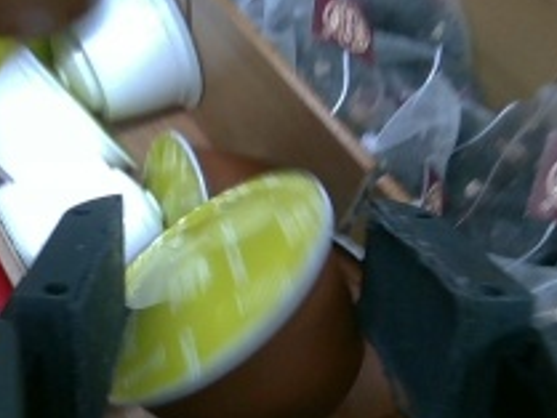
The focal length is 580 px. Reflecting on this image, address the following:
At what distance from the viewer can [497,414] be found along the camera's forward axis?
78mm

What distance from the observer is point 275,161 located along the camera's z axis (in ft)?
0.500

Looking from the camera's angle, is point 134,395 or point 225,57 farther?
point 225,57

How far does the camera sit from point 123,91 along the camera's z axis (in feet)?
0.545

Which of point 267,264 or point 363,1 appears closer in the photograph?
point 267,264

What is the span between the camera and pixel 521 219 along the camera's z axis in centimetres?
15.0

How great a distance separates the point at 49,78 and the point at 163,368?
0.314ft

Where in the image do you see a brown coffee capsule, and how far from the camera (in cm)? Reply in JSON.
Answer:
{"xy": [246, 323], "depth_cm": 8.0}

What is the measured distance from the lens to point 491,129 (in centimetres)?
15.5

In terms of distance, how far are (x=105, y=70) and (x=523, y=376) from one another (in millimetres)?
132

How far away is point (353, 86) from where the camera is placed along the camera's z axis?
0.146 meters

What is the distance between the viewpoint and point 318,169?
13.6 centimetres

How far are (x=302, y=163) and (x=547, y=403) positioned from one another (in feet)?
0.278

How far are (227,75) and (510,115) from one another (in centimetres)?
7.2

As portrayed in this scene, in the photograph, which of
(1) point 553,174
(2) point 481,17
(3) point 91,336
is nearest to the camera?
(3) point 91,336

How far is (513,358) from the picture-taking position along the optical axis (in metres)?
0.075

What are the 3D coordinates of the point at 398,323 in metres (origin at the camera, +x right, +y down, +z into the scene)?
(0.017, 0.017, 0.089)

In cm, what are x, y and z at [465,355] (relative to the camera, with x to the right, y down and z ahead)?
(2.3, 1.8, 7.6)
